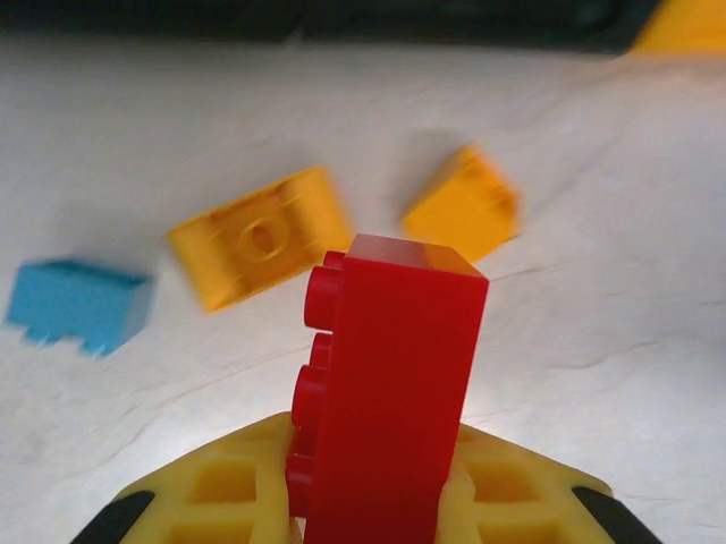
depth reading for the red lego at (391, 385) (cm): 5.6
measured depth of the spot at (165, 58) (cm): 15.8
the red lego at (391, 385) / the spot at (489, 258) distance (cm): 14.3
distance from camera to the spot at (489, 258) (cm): 18.8
